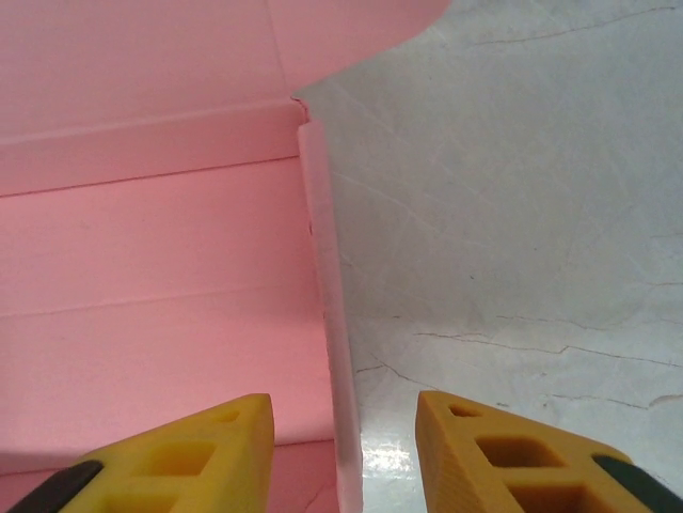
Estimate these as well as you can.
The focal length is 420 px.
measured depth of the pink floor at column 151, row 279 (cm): 14.7
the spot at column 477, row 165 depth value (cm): 13.8
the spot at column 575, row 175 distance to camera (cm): 13.6
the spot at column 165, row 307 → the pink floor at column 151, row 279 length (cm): 1.1
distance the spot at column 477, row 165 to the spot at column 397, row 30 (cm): 5.1
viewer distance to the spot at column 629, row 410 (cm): 14.1
